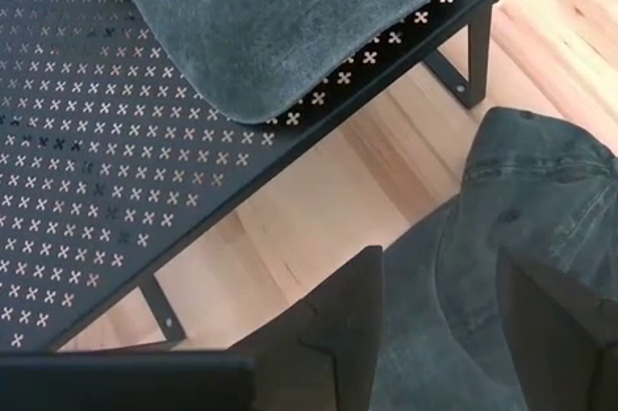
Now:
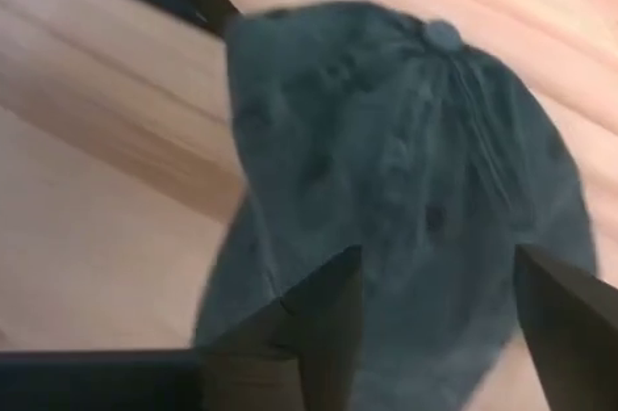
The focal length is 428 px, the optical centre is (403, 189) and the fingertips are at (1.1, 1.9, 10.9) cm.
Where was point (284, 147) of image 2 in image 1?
[500, 193]
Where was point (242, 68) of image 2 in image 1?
[495, 137]
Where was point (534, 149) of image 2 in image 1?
out of view
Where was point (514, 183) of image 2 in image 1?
out of view
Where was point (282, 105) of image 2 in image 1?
[510, 167]
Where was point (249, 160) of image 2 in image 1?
[471, 191]
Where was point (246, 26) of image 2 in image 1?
[506, 114]
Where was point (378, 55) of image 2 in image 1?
[578, 164]
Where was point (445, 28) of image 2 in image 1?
out of view
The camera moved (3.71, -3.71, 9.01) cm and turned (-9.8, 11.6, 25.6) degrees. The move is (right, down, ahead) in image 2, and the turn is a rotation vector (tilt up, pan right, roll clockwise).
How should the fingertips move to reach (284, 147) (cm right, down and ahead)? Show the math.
Match in image 1: (500, 193)
Lens distortion: small
With the camera's turn undone = (500, 193) rotated by (9.8, -11.6, -25.6) degrees = (391, 99)
Parallax in x = 391 − 284 = 107 px
Pixels from centre = 391 − 403 = -12 px
Depth = (focal length × move right − pixels from centre × move ahead) ÷ parallax = (428 × 3.71 − (-12) × 9.01) ÷ 107 = (1587.88 − (-108.12)) ÷ 107 = 1696 ÷ 107 = 15.9 cm
Right of the camera = (x − centre x) × depth ÷ focal length = (284 − 403) × 15.9 ÷ 428 = -4.4 cm
Down from the camera = (y − centre y) × depth ÷ focal length = (147 − 189) × 15.9 ÷ 428 = -1.6 cm
Offset = (right, down, depth) − fingertips = (-4.4, -1.6, 15.9) − (1.1, 1.9, 10.9) = (-5.5, -3.5, 5.0) cm
Between the fingers? no
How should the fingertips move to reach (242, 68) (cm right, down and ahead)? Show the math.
Match in image 1: (495, 137)
Lens distortion: small
With the camera's turn undone = (495, 137) rotated by (9.8, -11.6, -25.6) degrees = (363, 47)
Parallax in x = 363 − 242 = 121 px
Pixels from centre = 363 − 403 = -40 px
Depth = (focal length × move right − pixels from centre × move ahead) ÷ parallax = (428 × 3.71 − (-40) × 9.01) ÷ 121 = (1587.88 − (-360.4)) ÷ 121 = 1948.28 ÷ 121 = 16.1 cm
Right of the camera = (x − centre x) × depth ÷ focal length = (242 − 403) × 16.1 ÷ 428 = -6.1 cm
Down from the camera = (y − centre y) × depth ÷ focal length = (68 − 189) × 16.1 ÷ 428 = -4.6 cm
Offset = (right, down, depth) − fingertips = (-6.1, -4.6, 16.1) − (1.1, 1.9, 10.9) = (-7.2, -6.5, 5.2) cm
Between the fingers? no
